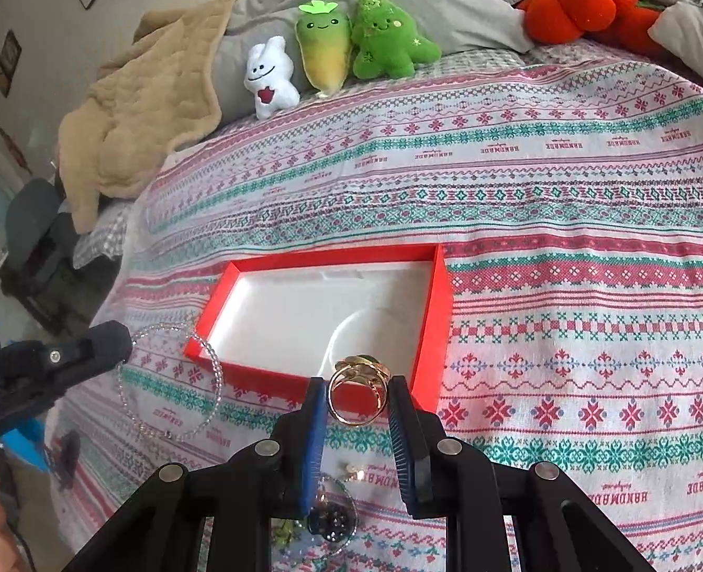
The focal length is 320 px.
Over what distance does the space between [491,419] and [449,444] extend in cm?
10.0

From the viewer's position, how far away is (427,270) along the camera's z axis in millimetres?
194

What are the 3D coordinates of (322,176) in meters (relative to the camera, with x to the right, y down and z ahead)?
(-0.035, -0.134, 0.377)

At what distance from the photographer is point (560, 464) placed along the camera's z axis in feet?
0.416

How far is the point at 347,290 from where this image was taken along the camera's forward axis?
0.716ft

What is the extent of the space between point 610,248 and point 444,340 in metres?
0.147

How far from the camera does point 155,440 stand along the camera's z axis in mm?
237

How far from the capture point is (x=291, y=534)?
6.24 inches

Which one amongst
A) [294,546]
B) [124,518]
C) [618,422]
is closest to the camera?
[124,518]

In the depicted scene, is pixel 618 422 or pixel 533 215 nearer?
pixel 618 422

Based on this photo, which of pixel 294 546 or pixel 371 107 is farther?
pixel 371 107

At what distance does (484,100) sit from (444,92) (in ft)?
0.187

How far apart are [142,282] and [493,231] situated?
478 millimetres

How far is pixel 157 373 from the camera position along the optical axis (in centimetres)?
28.3

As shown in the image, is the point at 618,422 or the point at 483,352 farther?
the point at 483,352

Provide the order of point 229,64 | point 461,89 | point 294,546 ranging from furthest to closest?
point 229,64, point 461,89, point 294,546

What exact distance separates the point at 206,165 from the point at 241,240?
0.283m

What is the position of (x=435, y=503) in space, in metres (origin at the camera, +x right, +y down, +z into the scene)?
(0.020, 0.051, 0.062)

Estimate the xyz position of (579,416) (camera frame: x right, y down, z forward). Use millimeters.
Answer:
(124, 70, 133)

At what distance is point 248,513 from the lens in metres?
0.054

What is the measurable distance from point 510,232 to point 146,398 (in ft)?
1.209

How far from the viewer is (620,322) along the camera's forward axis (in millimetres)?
153

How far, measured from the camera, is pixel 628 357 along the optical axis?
0.138 m
